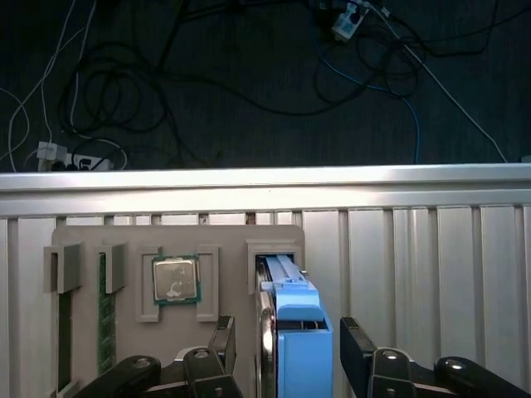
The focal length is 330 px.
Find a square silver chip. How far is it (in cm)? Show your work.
Location: (174, 273)
Edge pixels: (174, 257), (176, 301)
Span in the image = sqrt((176 - 174)^2 + (301 - 257)^2) = 44 px
True span: about 3.5 cm
Distance = focal length * true span / span in the image = 330 * 3.5 / 44 = 26.2 cm
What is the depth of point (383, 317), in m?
0.281
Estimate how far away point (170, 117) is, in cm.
108.8
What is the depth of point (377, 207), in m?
0.285
